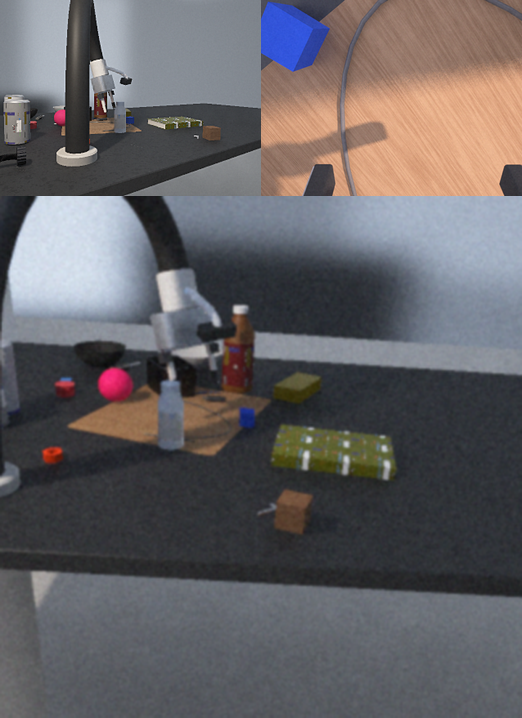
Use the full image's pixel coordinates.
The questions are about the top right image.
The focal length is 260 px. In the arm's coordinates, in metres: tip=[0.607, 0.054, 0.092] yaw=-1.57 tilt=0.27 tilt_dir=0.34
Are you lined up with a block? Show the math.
Block: pixel (289, 36)
Where the gripper would land: (419, 123)
Gap right in the picture: about -0.073 m
Gap up in the picture: about 0.059 m
Picture right, in the arm's axes = (cos(yaw), sin(yaw)) = (cos(-1.57), sin(-1.57)) = (0.001, -1.000)
Picture up, in the arm's axes = (-sin(yaw), cos(yaw)) = (1.000, 0.001)
Move = gap right * picture right + gap up * picture up = -0.073 * (0.001, -1.000) + 0.059 * (1.000, 0.001) = (0.059, 0.073) m
Target = tip + move = (0.607, 0.054) + (0.059, 0.073) = (0.666, 0.127) m
Length of the move = sqrt(0.059^2 + 0.073^2) = 0.094 m
Lined up (within 0.02 m)? 0.094 >= 0.02, so no
